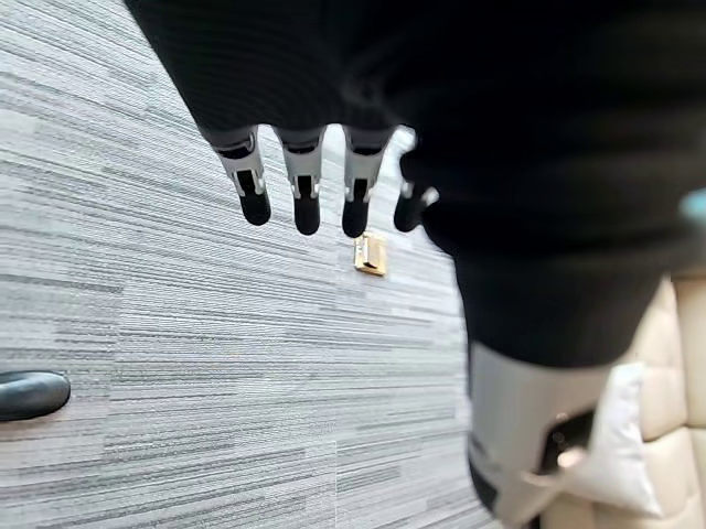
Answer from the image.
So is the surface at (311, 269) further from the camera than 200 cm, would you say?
no
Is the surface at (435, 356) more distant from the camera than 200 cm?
no
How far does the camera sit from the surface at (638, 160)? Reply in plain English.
About 4.4 cm.
